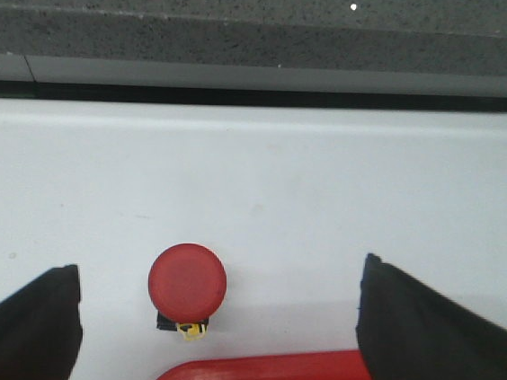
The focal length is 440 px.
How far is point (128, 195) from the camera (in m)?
0.31
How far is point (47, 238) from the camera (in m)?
0.29
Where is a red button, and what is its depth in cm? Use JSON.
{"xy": [188, 280], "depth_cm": 21.4}
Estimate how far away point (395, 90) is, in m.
0.35
